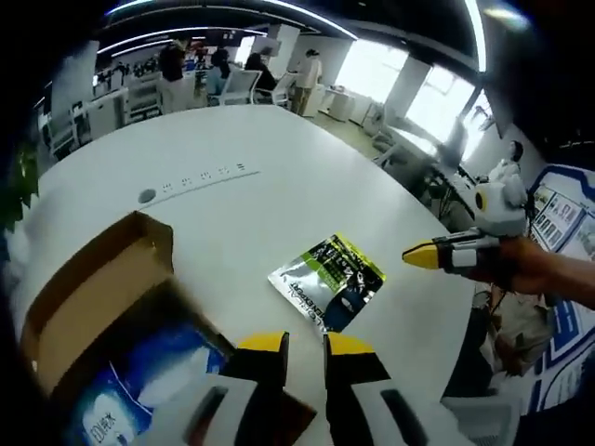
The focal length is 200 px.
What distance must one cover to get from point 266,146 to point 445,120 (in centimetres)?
397.7

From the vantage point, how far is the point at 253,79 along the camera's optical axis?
1540mm

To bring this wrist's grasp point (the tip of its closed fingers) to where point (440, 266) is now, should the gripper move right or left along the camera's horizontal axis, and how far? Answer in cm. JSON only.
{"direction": "right", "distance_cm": 16.5}

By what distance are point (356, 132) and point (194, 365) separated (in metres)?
4.038

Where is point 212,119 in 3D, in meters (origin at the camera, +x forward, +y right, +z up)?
(0.544, -0.337, 0.439)

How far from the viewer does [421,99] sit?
2.588 metres

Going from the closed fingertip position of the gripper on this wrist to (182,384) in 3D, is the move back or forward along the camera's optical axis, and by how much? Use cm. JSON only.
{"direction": "back", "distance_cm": 2.1}

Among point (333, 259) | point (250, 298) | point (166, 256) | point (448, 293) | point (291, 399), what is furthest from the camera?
point (448, 293)

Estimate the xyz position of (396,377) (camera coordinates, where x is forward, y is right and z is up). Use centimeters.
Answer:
(20.5, 12.7, -19.1)

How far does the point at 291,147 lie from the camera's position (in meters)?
0.523

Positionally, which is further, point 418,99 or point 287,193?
point 418,99

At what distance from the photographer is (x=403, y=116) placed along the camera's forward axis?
302.8cm

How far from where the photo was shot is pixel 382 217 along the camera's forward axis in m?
0.426

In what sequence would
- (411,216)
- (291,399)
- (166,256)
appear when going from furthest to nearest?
(411,216), (166,256), (291,399)

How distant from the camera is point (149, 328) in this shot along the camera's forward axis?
0.395 ft

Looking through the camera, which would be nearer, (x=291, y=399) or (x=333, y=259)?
(x=291, y=399)

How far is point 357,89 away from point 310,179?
174.05 inches

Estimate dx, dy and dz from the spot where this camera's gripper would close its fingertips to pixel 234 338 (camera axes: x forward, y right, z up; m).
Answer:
(0.067, -0.078, -0.059)

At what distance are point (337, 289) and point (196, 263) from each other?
19.9 centimetres

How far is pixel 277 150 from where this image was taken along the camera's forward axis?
1.591 ft

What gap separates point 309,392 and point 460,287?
1.426 ft

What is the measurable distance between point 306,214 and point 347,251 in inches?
3.94

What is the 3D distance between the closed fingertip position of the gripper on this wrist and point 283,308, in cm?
11.6

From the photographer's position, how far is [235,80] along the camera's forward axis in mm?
1490

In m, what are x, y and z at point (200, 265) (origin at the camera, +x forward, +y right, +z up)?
(0.232, -0.141, -0.032)

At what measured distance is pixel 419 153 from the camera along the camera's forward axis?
147.0 cm
